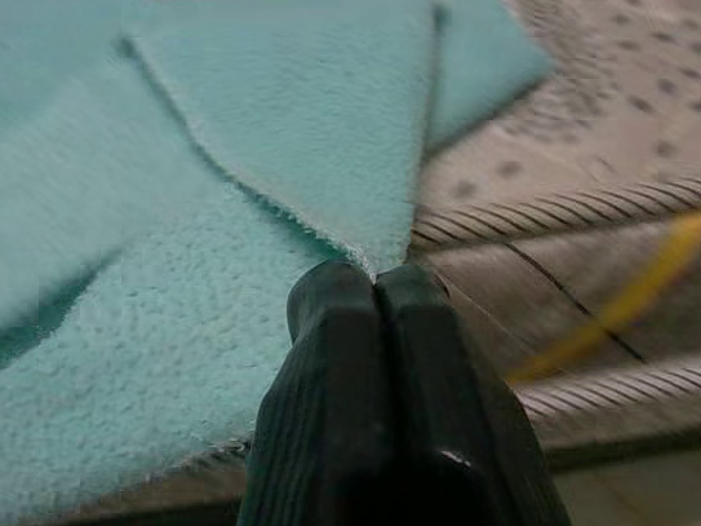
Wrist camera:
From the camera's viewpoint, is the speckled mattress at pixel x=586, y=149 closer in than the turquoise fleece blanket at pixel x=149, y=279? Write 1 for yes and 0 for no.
0

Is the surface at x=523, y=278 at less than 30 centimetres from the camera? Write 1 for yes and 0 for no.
1

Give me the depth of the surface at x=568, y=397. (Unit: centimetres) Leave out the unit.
17

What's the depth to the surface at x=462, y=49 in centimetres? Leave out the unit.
17

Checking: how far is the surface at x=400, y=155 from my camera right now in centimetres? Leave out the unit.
14

